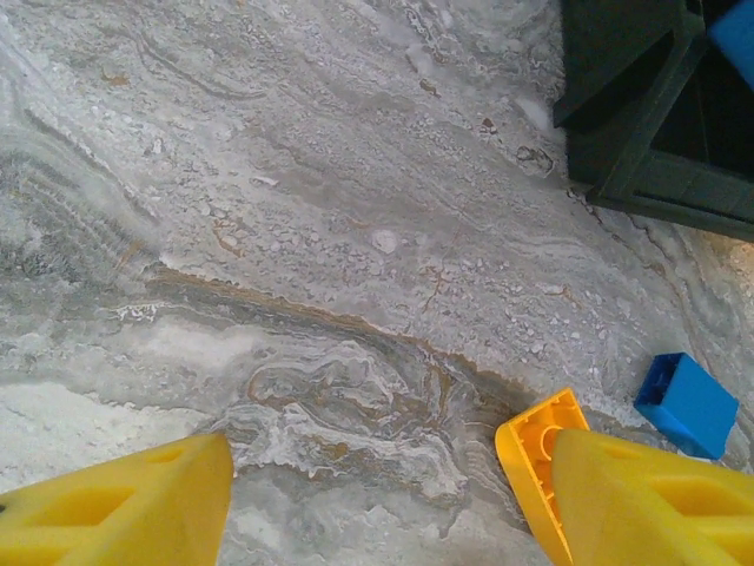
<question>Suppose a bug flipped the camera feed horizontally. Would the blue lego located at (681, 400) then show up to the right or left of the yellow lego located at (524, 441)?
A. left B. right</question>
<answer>A</answer>
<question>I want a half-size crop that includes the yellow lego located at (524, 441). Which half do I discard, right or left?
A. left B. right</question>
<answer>A</answer>
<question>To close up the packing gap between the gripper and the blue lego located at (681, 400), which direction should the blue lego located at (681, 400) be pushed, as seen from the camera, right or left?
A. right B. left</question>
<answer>B</answer>
